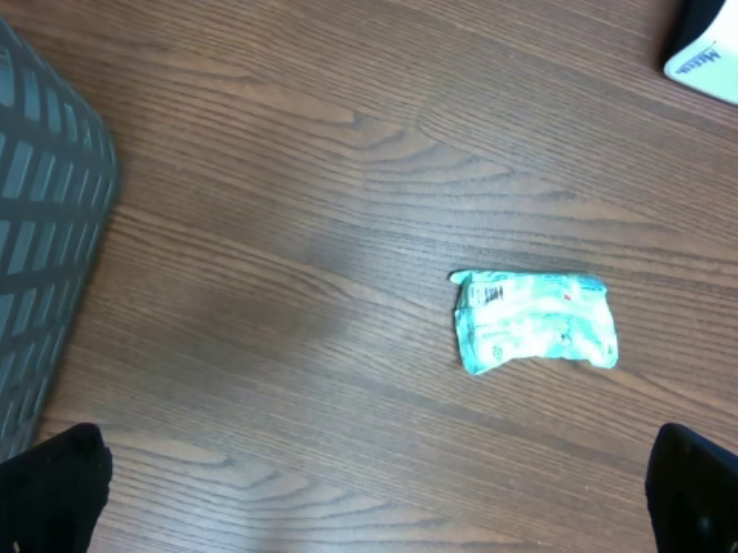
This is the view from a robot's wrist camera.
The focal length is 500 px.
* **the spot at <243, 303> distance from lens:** 15 inches.
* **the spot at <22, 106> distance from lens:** 8 inches.
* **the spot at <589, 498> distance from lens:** 17 inches.
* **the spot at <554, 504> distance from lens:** 16 inches.
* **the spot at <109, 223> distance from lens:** 15 inches.
